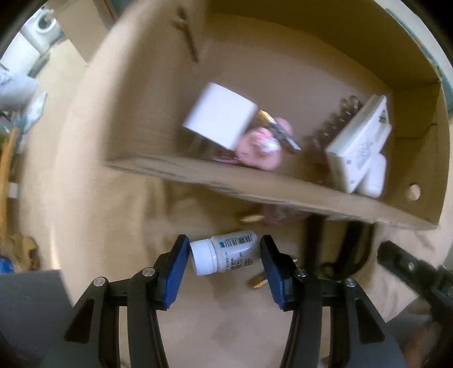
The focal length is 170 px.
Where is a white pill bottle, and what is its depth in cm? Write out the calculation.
Location: (235, 250)
Opposite edges: (222, 234), (229, 271)
Size in the image = sqrt((229 - 222)^2 + (271 - 234)^2) = 38 px
Real size ≈ 2.4 cm
Distance from the camera = focal length * real size / size in the image = 170 * 2.4 / 38 = 10.7 cm
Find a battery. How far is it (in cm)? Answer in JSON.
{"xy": [280, 133], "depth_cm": 13.4}
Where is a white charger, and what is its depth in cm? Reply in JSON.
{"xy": [220, 121], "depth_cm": 11.9}
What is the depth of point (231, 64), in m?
0.13
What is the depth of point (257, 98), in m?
0.14
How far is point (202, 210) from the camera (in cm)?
13.6
